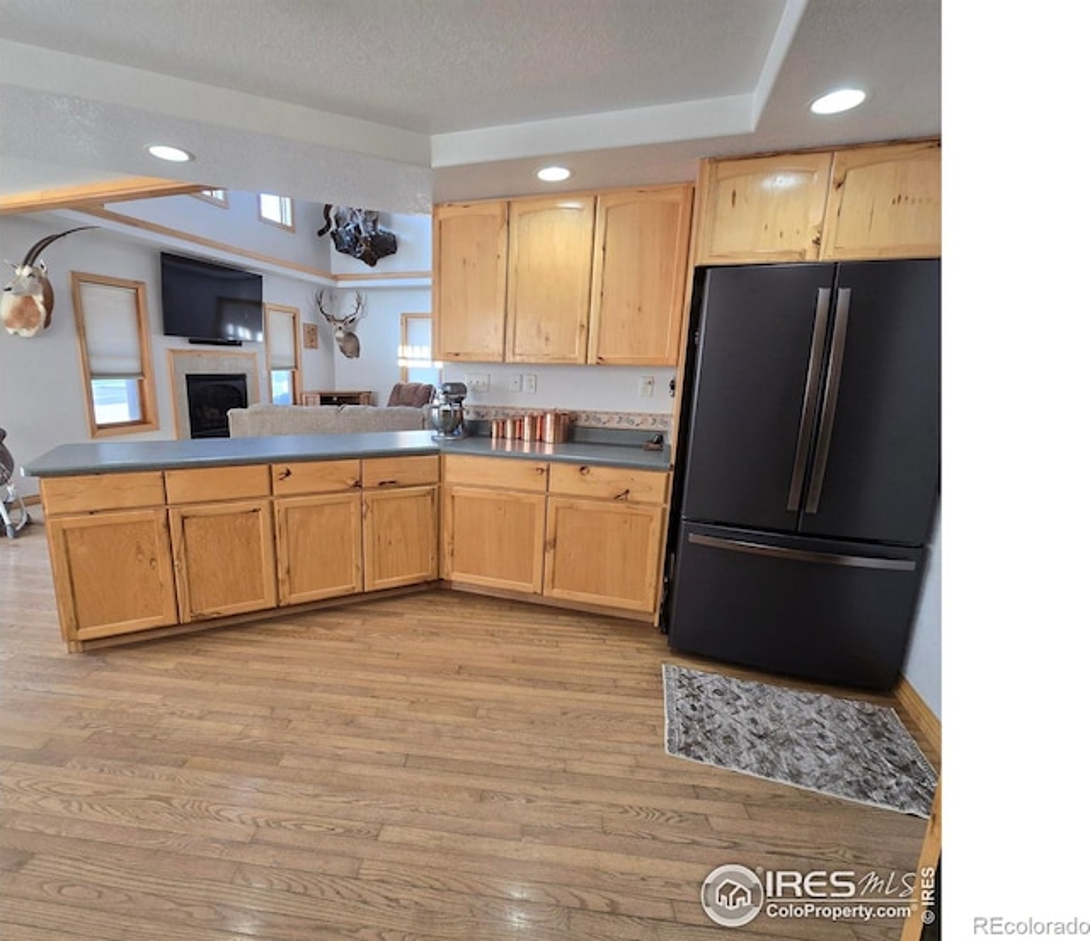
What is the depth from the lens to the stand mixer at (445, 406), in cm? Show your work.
Edges: (449, 382), (445, 436)
Real span parallel to the image plane ≈ 33.5 cm
Apparent span = √((449 − 445)² + (436 − 382)²) = 54 px
Focal length ≈ 500 px
Distance from the camera = focal length × real span ÷ apparent span = 500 × 33.5 ÷ 54 = 310.2 cm
